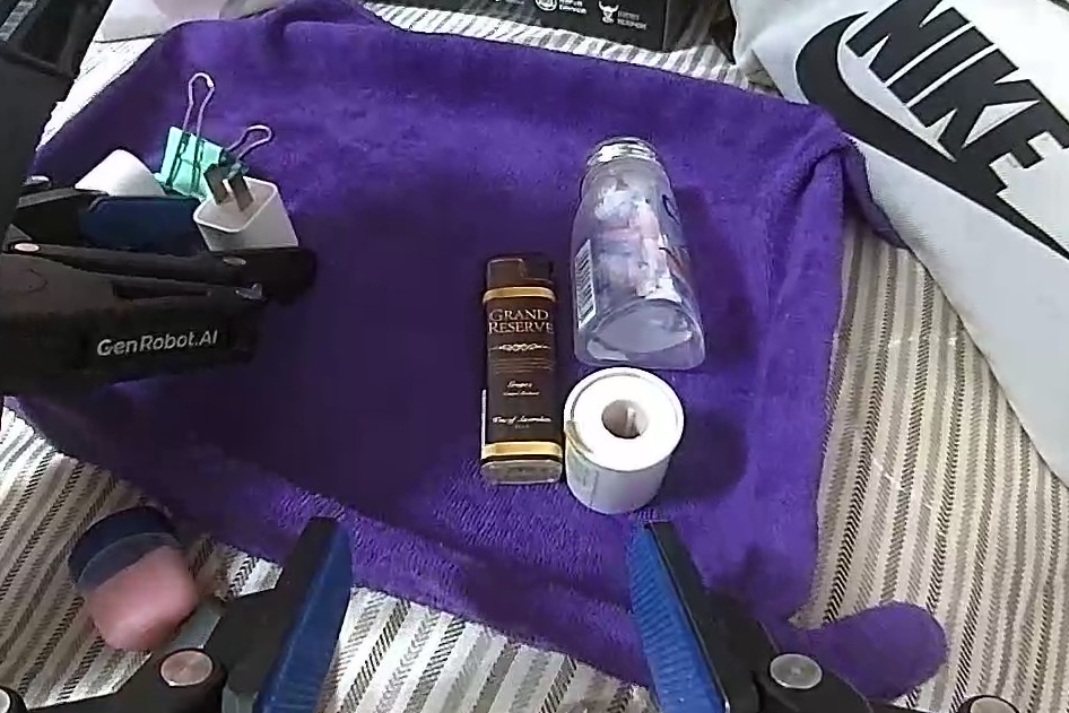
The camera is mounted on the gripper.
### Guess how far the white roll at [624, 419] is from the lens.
It's 0.178 m away.

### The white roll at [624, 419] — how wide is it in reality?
My estimate is 0.028 m.

